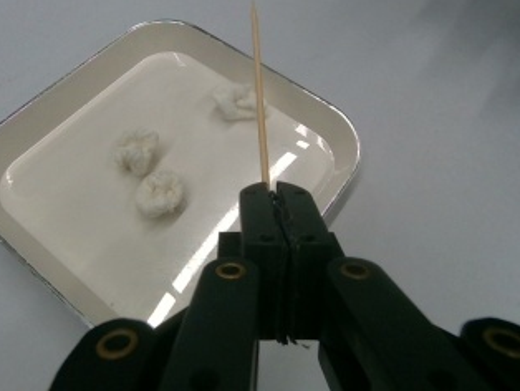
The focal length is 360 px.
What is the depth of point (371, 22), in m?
0.24
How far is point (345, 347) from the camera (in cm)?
6.7
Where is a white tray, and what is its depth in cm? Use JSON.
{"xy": [45, 188], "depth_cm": 17.9}
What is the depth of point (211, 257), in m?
0.17
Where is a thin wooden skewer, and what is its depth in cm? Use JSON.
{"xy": [254, 12], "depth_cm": 23.9}
